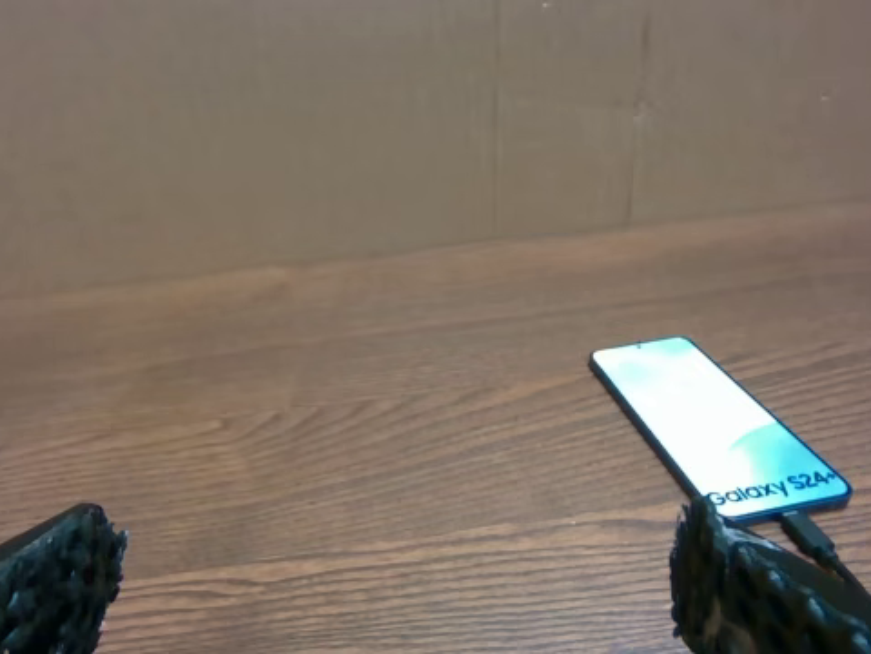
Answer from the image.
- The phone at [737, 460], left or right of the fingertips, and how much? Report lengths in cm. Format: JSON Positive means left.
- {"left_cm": -18.2}
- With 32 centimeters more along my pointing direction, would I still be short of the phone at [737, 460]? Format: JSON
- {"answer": false}
